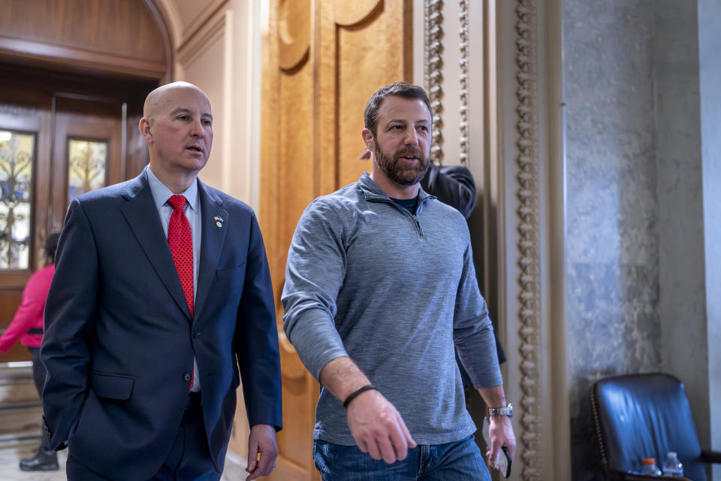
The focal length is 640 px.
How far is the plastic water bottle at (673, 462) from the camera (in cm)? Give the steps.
Edges: (673, 451), (673, 476)
Actual span ≈ 9.7 cm
Apparent span = 476 − 451 = 25 px
Depth = focal length × actual span ÷ apparent span = 640 × 9.7 ÷ 25 = 248.3 cm
